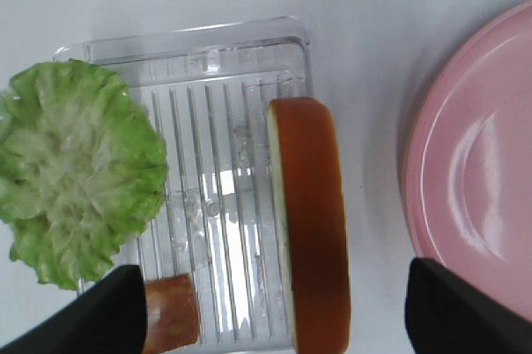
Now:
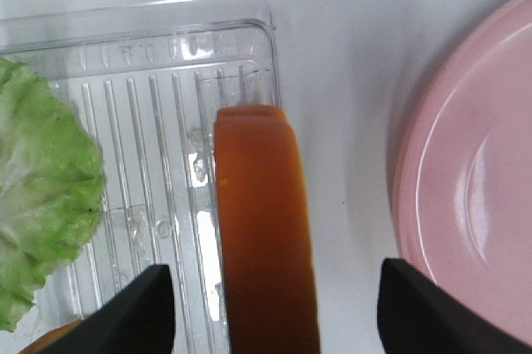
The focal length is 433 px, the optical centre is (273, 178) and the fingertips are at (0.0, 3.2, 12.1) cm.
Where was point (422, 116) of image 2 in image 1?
[424, 114]
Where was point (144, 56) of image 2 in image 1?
[201, 68]
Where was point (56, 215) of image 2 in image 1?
[130, 195]
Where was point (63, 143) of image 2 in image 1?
[137, 138]
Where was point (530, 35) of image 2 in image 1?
[512, 48]
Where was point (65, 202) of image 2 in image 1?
[137, 185]
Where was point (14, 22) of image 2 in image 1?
[100, 42]
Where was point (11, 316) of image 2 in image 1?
[97, 272]
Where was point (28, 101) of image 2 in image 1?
[114, 103]
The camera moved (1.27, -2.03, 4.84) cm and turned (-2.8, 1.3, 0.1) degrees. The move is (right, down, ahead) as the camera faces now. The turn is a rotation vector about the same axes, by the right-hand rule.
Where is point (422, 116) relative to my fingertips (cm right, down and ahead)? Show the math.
Match in image 1: (424, 114)
Lens distortion: small
With the camera's turn undone = (424, 114) rotated by (2.8, -1.3, -0.1) degrees = (414, 93)
Parallax in y = 93 - 116 = -23 px
Pixels from centre = 93 - 178 = -85 px
Depth = (focal length * move down - pixels from centre * move ahead) / parallax = (433 * (-2.03) - (-85) * 4.84) / (-23) = (-878.99 - (-411.4)) / (-23) = -467.59 / (-23) = 20.3 cm
Right of the camera = (x - centre x) * depth / focal length = (422 - 273) * 20.3 / 433 = 7.0 cm
Down from the camera = (y - centre y) * depth / focal length = (116 - 178) * 20.3 / 433 = -2.9 cm
From the fingertips = (right, down, depth) - fingertips = (7.0, -2.9, 20.3) - (0.0, 3.2, 12.1) = (7.0, -6.1, 8.2) cm
Between the fingers? no
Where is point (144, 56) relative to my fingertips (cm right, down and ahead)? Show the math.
Match in image 1: (201, 68)
Lens distortion: small
With the camera's turn undone = (201, 68) rotated by (2.8, -1.3, -0.1) degrees = (190, 45)
Parallax in x = 190 - 144 = 46 px
Pixels from centre = 190 - 273 = -83 px
Depth = (focal length * move right - pixels from centre * move ahead) / parallax = (433 * 1.27 - (-83) * 4.84) / 46 = (549.91 - (-401.72)) / 46 = 951.63 / 46 = 20.7 cm
Right of the camera = (x - centre x) * depth / focal length = (144 - 273) * 20.7 / 433 = -6.2 cm
Down from the camera = (y - centre y) * depth / focal length = (56 - 178) * 20.7 / 433 = -5.8 cm
From the fingertips = (right, down, depth) - fingertips = (-6.2, -5.8, 20.7) - (0.0, 3.2, 12.1) = (-6.2, -9.0, 8.6) cm
Between the fingers? no
